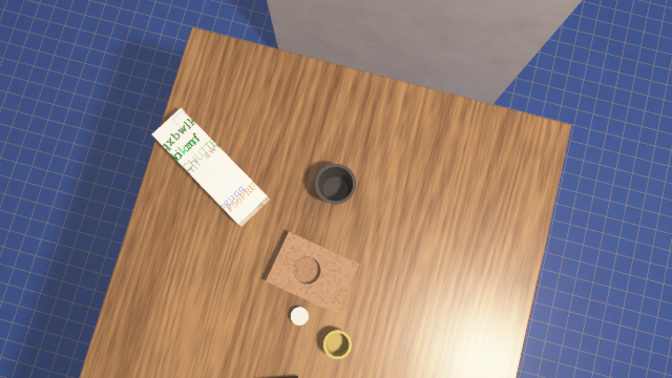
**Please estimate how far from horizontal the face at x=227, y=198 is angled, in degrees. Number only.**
0

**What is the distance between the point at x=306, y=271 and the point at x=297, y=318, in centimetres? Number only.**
5.8

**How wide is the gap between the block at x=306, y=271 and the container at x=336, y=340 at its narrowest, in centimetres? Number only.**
1.8

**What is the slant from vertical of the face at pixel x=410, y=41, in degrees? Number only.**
0

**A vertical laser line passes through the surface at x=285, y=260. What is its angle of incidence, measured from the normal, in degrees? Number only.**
0

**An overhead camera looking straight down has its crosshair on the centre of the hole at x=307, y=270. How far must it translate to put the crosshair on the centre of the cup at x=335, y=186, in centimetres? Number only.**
10.9

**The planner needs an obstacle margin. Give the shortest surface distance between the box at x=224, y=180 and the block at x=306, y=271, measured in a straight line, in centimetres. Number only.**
4.8

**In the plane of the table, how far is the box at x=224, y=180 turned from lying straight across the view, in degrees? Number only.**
45

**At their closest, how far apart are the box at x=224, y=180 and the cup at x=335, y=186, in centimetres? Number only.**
6.1

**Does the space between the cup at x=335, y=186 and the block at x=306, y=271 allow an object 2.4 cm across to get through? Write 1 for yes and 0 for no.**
1

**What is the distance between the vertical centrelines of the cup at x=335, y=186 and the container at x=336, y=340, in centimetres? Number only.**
19.1

